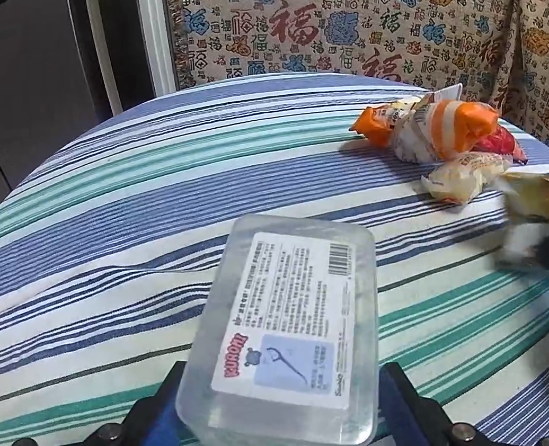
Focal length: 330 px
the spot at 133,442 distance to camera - 6.5 cm.
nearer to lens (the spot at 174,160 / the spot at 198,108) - The spot at 174,160.
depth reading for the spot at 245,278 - 11.1 cm.
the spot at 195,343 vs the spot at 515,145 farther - The spot at 515,145.
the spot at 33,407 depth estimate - 10.2 cm.
